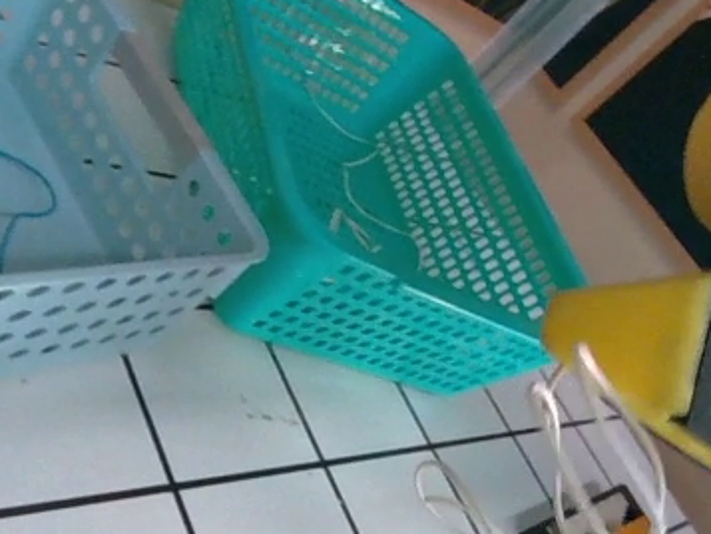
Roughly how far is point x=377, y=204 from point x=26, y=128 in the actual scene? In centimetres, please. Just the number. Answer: 29.3
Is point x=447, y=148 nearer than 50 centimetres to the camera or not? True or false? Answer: false
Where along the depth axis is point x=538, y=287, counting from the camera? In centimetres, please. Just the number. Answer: 53.6
